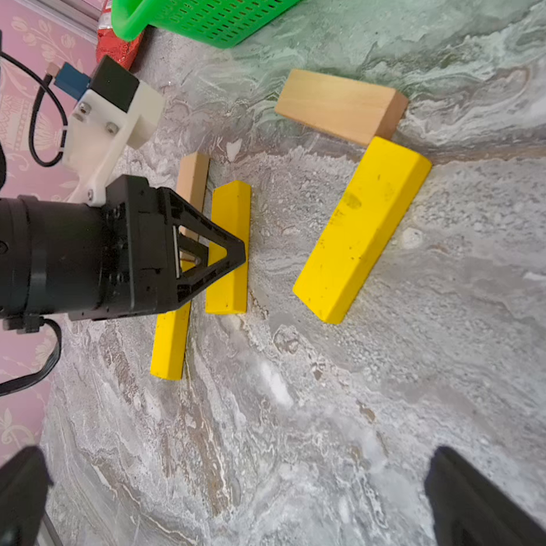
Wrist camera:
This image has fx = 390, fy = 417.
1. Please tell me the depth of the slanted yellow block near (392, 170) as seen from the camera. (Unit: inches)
7.5 inches from the camera.
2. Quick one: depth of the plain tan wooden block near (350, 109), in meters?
The depth is 0.220 meters.
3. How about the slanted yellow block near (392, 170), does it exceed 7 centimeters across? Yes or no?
No
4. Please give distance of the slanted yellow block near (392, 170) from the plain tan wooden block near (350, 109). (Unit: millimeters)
Straight line: 48 millimeters.
